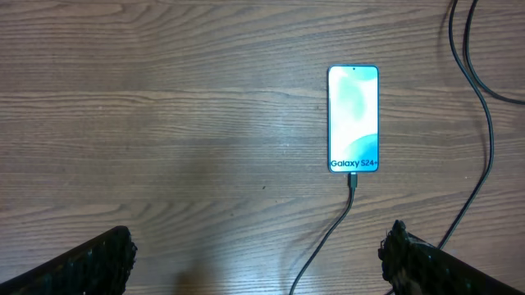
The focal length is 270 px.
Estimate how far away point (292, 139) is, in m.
0.40
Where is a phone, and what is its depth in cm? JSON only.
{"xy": [353, 78], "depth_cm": 39.1}
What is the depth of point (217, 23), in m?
0.38
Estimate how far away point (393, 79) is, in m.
0.40
